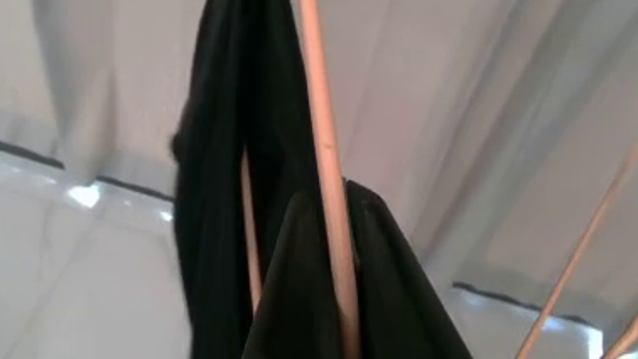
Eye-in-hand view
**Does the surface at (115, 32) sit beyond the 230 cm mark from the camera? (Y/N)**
N

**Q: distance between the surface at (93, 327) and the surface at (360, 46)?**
Straight-line distance, the surface at (93, 327) to the surface at (360, 46): 81.5 cm.

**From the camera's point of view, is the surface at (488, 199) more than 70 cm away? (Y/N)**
Y

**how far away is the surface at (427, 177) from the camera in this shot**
The picture puts the surface at (427, 177) at a depth of 123.1 cm.

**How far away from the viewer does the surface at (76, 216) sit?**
The surface at (76, 216) is at a depth of 134.1 cm.

